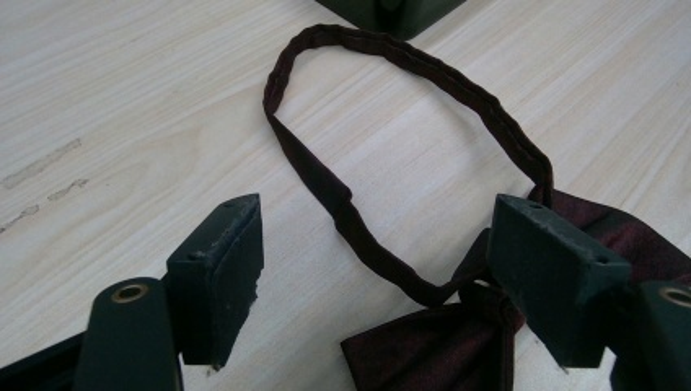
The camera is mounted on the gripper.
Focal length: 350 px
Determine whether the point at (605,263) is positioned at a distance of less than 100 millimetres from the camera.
Yes
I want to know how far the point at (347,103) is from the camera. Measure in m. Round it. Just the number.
0.19
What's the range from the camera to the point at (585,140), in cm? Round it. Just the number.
17
